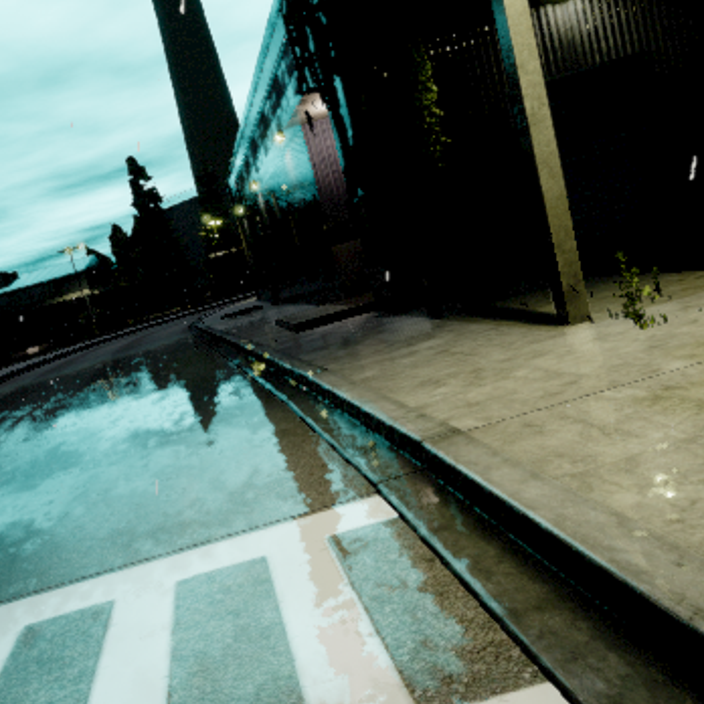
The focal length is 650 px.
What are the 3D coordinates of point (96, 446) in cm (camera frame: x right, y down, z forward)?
(-387, 144, 919)

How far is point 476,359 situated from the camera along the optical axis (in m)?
7.53

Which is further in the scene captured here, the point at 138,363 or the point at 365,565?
the point at 138,363

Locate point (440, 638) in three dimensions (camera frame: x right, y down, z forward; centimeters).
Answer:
(38, 132, 304)

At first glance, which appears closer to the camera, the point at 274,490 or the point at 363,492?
the point at 363,492

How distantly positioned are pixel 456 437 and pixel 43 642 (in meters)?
3.12

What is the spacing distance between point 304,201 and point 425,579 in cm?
1779

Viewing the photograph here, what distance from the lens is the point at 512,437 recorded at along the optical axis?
4718mm

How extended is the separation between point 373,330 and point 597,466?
832 centimetres

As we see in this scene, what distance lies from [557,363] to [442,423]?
1.73 m

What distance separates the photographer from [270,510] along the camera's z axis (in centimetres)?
503

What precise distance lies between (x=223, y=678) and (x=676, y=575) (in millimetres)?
1982

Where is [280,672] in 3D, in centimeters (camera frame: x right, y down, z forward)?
(-35, 151, 297)

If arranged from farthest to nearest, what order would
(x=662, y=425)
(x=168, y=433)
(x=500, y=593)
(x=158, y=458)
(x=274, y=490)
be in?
(x=168, y=433) > (x=158, y=458) > (x=274, y=490) > (x=662, y=425) > (x=500, y=593)

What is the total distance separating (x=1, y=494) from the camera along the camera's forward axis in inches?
298

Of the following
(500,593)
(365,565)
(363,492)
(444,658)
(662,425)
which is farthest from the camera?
(363,492)

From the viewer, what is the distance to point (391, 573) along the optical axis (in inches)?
146

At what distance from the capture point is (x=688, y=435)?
411 cm

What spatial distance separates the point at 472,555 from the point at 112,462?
18.7 feet

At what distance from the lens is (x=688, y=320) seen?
6.94m

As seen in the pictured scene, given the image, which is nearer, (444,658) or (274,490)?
(444,658)

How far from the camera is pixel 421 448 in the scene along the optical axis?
16.4 ft

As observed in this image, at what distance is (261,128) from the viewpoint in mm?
24840
